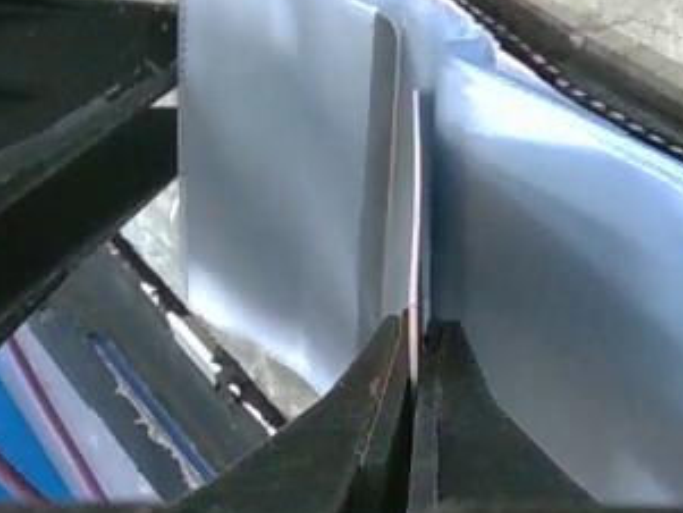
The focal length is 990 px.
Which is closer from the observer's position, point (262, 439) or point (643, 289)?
point (643, 289)

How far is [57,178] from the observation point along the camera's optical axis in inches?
8.03

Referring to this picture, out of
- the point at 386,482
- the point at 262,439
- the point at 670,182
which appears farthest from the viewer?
the point at 262,439

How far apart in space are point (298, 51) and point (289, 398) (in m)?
0.12

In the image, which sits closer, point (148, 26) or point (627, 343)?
point (627, 343)

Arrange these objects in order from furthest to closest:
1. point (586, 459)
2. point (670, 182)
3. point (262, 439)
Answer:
point (262, 439)
point (586, 459)
point (670, 182)

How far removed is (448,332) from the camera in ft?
0.44

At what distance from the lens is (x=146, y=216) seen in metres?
0.30

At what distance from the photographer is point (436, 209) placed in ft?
0.51

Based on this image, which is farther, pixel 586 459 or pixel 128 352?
pixel 128 352

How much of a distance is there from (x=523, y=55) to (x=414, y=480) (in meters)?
0.07

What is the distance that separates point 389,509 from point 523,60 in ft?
0.24

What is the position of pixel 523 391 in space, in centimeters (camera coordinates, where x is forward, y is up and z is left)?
(15.2, -2.1, -2.9)

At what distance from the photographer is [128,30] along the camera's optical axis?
0.20 meters

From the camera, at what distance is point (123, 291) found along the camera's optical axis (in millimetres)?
347

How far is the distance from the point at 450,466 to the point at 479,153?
0.07 m

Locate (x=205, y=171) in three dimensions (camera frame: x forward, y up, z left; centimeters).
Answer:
(20.4, 1.7, 2.7)

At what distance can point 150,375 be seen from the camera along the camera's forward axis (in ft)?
1.18

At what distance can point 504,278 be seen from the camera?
0.483ft

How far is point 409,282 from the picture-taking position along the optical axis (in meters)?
0.16

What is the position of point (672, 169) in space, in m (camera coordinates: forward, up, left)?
(0.115, 0.011, -0.040)

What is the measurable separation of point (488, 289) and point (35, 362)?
1.325 feet

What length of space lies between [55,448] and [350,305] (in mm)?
413
